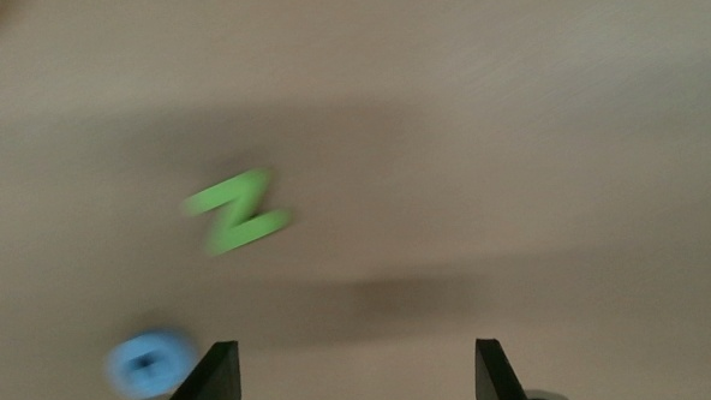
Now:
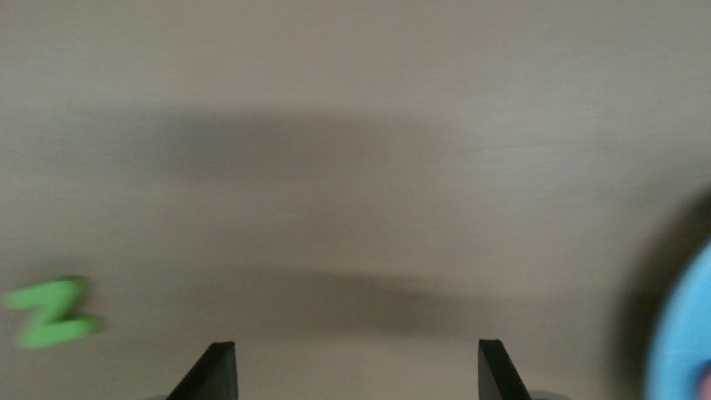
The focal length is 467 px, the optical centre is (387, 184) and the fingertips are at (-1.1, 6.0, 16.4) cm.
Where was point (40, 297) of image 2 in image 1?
[229, 194]
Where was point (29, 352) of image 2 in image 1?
[217, 259]
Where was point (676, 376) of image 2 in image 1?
out of view
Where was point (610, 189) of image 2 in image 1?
out of view
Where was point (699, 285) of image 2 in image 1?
out of view
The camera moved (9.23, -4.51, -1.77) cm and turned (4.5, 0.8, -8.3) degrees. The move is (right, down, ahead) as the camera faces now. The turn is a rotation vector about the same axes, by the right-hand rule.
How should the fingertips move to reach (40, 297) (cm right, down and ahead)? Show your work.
In image 1: (229, 194)
Lens distortion: small
Corrected for the turn = (229, 194) rotated by (-4.5, -0.8, 8.3) degrees = (219, 207)
Parallax in x = 219 − 40 = 179 px
Pixels from centre = 219 − 387 = -168 px
Depth = (focal length × move right − pixels from centre × move ahead) / parallax = (467 × 9.23 − (-168) × (-1.77)) / 179 = (4310.41 − 297.36) / 179 = 4013.05 / 179 = 22.4 cm
Right of the camera ≈ -16.9 cm
Down from the camera ≈ 5.5 cm
From the fingertips = (right, down, depth) − fingertips = (-16.9, 5.5, 22.4) − (-1.1, 6.0, 16.4) = (-15.8, -0.5, 6.0) cm
Would closing now pinch that exact spot? no
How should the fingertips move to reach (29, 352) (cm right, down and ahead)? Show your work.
In image 1: (217, 259)
Lens distortion: small
Corrected for the turn = (217, 259) rotated by (-4.5, -0.8, 8.3) degrees = (195, 271)
Parallax in x = 195 − 29 = 166 px
Pixels from centre = 195 − 387 = -192 px
Depth = (focal length × move right − pixels from centre × move ahead) / parallax = (467 × 9.23 − (-192) × (-1.77)) / 166 = (4310.41 − 339.84) / 166 = 3970.57 / 166 = 23.9 cm
Right of the camera ≈ -18.6 cm
Down from the camera ≈ 8.7 cm
From the fingertips = (right, down, depth) − fingertips = (-18.6, 8.7, 23.9) − (-1.1, 6.0, 16.4) = (-17.5, 2.7, 7.5) cm
Would closing now pinch that exact spot? no
